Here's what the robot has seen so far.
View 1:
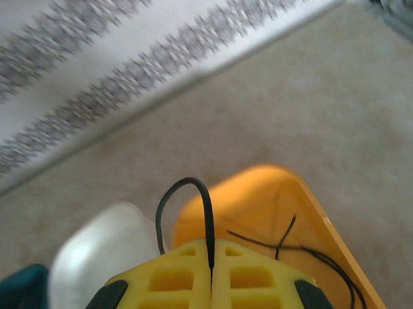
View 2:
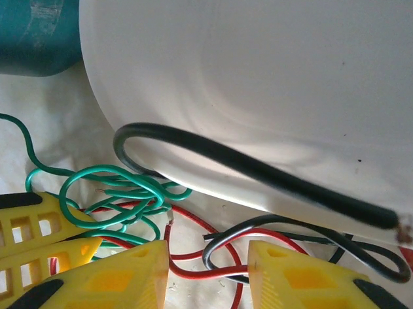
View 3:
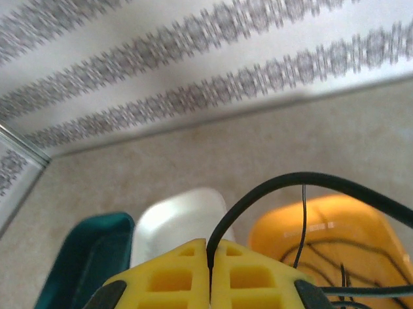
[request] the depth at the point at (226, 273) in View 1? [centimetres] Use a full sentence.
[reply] The camera is separated from the point at (226, 273) in View 1 by 6.7 centimetres.
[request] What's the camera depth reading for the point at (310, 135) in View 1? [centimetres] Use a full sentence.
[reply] The camera is separated from the point at (310, 135) in View 1 by 35.8 centimetres.
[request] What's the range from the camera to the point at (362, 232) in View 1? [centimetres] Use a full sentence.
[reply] The estimated depth of the point at (362, 232) in View 1 from the camera is 27.4 centimetres.
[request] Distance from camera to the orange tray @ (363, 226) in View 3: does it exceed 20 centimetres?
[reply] Yes
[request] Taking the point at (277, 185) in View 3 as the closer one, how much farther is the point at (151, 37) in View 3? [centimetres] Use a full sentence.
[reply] The range offset of the point at (151, 37) in View 3 beyond the point at (277, 185) in View 3 is 42.0 centimetres.
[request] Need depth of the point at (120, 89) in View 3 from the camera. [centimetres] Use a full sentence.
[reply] The point at (120, 89) in View 3 is at a depth of 61.5 centimetres.
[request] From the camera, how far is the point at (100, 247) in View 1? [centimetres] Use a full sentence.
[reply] The camera sees the point at (100, 247) in View 1 at a depth of 40.2 centimetres.
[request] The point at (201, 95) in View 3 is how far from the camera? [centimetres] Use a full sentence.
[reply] From the lens, the point at (201, 95) in View 3 is about 59.4 centimetres away.
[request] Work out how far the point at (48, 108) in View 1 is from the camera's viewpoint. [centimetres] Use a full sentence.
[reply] The distance between the lens and the point at (48, 108) in View 1 is 50.9 centimetres.
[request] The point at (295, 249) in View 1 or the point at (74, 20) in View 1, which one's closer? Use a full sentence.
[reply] Out of the point at (74, 20) in View 1 and the point at (295, 249) in View 1, closest to the camera is the point at (295, 249) in View 1.
